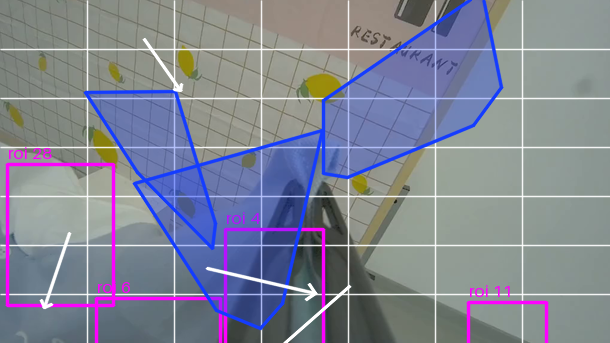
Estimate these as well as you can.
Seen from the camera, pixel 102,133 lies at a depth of 0.722 m.
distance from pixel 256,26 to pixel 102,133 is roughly 0.502 m
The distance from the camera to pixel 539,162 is 0.620 m.
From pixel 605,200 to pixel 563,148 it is 0.150 m.
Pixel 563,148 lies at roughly 0.596 m from the camera.
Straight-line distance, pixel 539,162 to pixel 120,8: 0.920 m.
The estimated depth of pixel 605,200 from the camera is 0.611 m.
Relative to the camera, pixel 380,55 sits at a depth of 0.474 m.
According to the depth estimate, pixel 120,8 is 0.566 m from the camera.
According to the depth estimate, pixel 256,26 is 0.510 m from the camera.
